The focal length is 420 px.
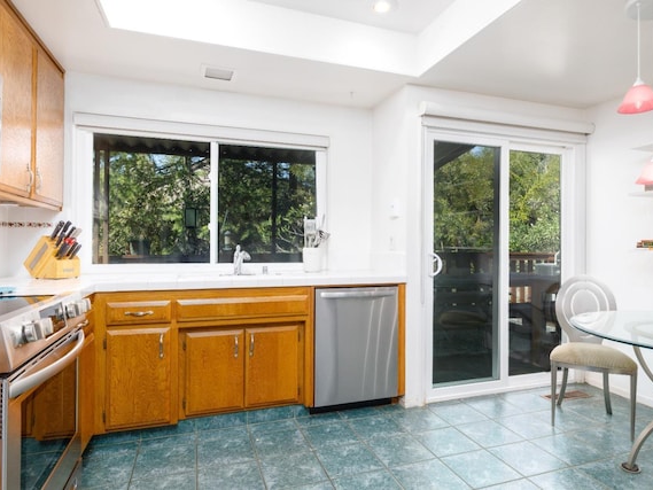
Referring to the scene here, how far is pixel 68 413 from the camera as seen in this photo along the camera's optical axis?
1.67 m

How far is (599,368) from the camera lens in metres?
2.46

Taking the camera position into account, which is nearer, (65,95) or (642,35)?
(642,35)

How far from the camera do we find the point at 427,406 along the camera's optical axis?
2.92 meters

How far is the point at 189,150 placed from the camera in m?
3.19

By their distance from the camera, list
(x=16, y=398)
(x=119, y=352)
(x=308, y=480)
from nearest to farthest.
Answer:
(x=16, y=398) < (x=308, y=480) < (x=119, y=352)

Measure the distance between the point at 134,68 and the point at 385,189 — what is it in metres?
1.92

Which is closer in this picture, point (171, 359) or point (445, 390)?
point (171, 359)

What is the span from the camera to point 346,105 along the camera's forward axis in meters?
3.40

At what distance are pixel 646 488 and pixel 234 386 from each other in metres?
2.19

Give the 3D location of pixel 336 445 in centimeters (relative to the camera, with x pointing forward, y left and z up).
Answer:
(235, -6, -113)

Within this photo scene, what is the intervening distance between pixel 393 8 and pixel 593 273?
2.58m

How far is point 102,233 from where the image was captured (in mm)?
3011

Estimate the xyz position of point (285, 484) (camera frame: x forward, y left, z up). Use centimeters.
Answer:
(198, 19, -113)

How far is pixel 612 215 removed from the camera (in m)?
3.18

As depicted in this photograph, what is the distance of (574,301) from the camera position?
9.43ft

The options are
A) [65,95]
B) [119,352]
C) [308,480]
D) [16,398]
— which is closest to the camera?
[16,398]

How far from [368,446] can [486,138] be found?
2311mm

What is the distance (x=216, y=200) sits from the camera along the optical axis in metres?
3.21

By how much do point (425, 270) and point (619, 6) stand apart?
1820mm

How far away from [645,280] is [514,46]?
193 cm

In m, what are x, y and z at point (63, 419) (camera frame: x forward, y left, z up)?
(1.62, 1.00, -0.66)

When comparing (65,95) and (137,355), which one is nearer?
(137,355)
